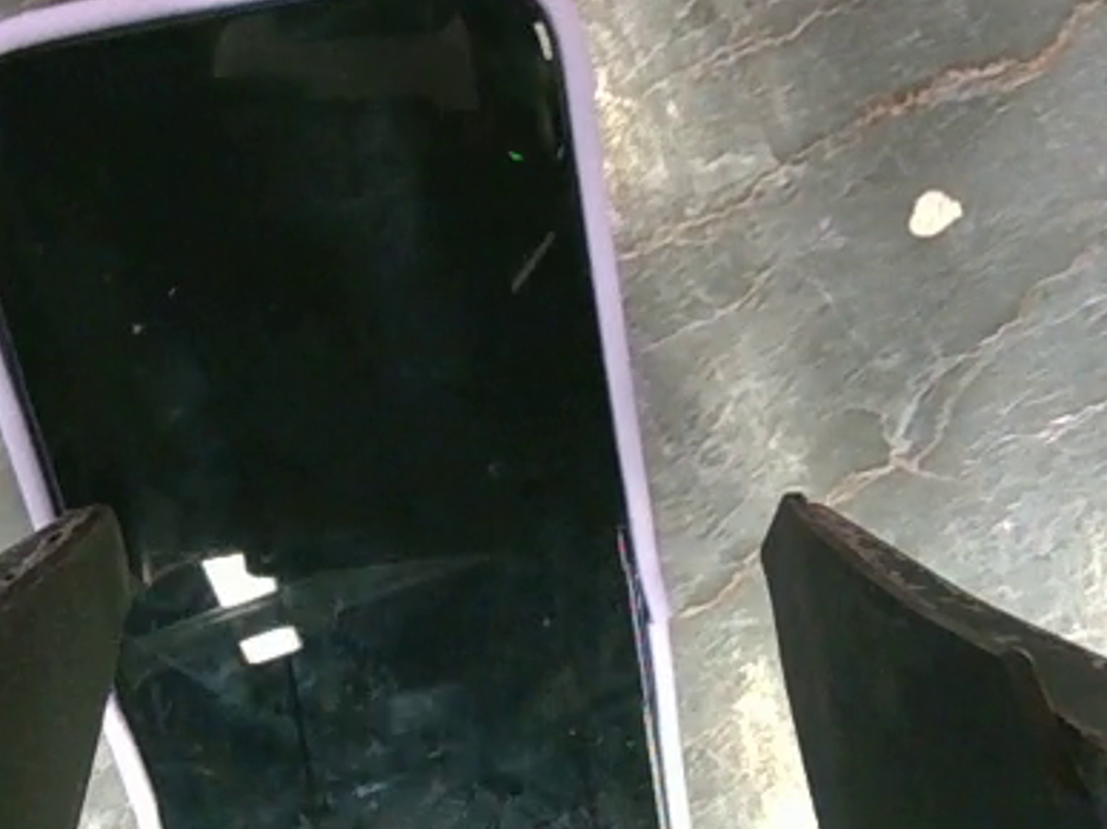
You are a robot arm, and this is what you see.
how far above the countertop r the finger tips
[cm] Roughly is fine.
2 centimeters

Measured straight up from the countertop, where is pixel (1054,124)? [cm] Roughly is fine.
0 centimeters

